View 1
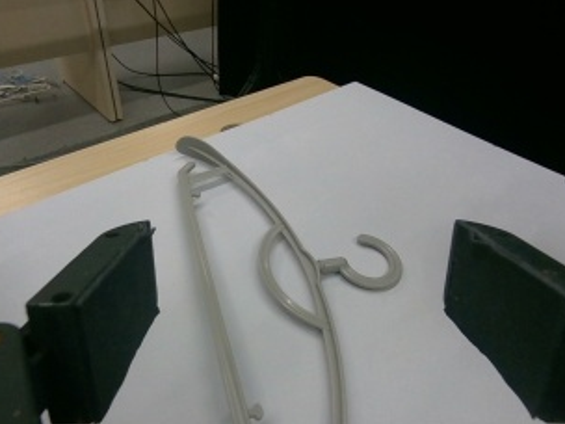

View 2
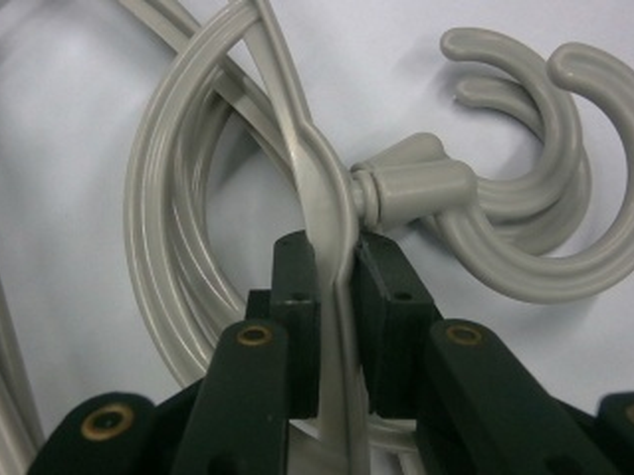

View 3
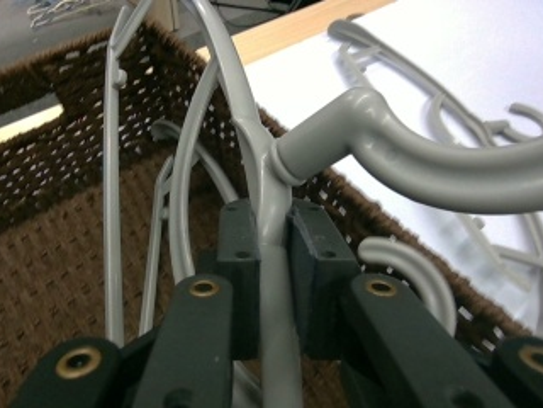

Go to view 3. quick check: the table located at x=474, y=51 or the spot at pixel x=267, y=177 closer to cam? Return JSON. {"value": "spot at pixel x=267, y=177"}
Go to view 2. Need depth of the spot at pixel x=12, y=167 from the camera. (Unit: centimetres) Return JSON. {"value_cm": 13.6}
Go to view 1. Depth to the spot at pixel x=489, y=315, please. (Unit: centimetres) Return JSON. {"value_cm": 8.6}
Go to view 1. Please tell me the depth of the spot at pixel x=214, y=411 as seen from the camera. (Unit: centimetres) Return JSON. {"value_cm": 26.5}
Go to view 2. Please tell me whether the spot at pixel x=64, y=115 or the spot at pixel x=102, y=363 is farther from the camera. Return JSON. {"value": "spot at pixel x=64, y=115"}
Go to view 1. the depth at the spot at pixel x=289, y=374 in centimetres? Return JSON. {"value_cm": 29.1}
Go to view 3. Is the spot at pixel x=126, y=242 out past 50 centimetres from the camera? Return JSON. {"value": false}
